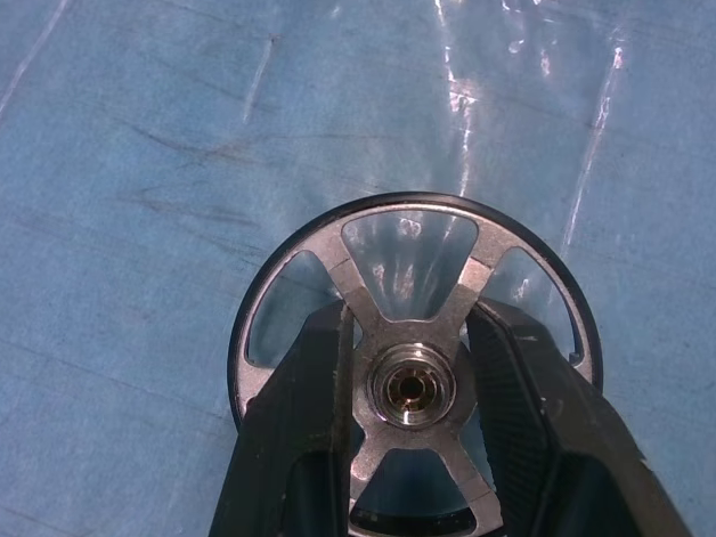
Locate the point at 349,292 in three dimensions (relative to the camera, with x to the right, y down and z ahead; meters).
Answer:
(-0.002, 0.005, 0.091)

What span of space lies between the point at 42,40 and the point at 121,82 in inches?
1.20

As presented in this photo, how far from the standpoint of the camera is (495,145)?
133 millimetres

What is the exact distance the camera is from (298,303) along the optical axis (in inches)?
5.14

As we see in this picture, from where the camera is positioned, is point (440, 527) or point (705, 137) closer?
point (440, 527)

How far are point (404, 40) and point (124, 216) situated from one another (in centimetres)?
10.0

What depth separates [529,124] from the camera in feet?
0.44

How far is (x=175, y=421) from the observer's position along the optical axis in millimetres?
121

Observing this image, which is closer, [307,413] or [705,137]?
[307,413]

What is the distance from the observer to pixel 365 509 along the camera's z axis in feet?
0.32

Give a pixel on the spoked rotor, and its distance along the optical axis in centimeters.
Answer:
(413, 379), 9.1 centimeters

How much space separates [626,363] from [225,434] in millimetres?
111

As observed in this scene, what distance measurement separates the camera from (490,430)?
3.02 inches

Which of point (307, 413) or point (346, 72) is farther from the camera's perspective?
point (346, 72)

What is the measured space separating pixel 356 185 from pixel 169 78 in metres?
0.07

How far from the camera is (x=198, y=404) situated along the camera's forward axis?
0.12 meters

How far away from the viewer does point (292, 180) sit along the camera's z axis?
0.434 feet

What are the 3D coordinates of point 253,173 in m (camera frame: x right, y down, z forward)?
(-0.031, -0.028, 0.133)
